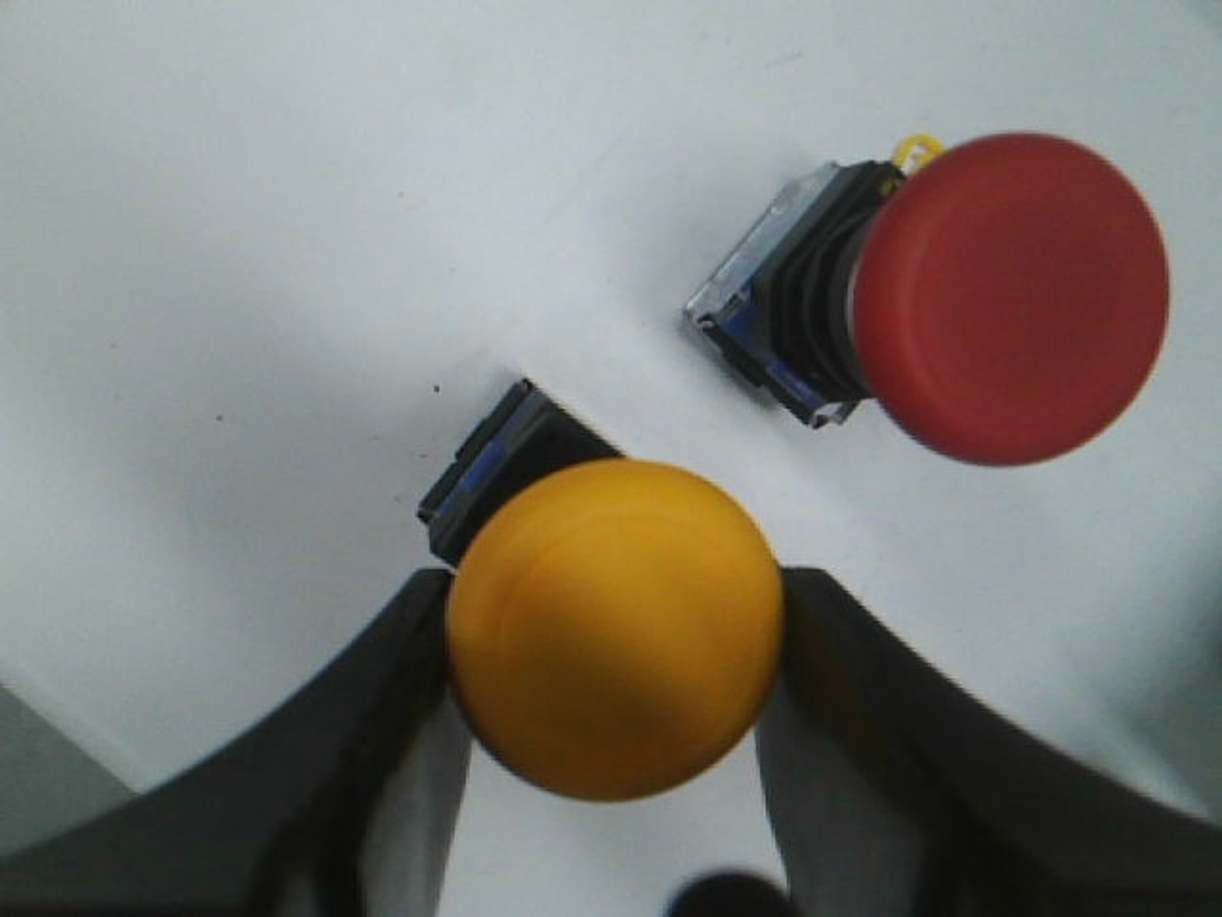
Q1. Would the red button at pixel (1012, 287) be too wide to fit between fingers spread 0.7 inches apart? Answer in JSON.
A1. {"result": true}

Q2. Vertically in the image, from the yellow button at pixel (613, 619) to the red button at pixel (1012, 287): up or down? Answer in JSON.
A2. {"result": "up"}

Q3. To put the red button at pixel (1012, 287) where the yellow button at pixel (613, 619) is, should it go right or left in the photo? Answer in JSON.
A3. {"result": "left"}

Q4. Based on the image, is the yellow button at pixel (613, 619) less than 3 inches across? Answer in JSON.
A4. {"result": true}

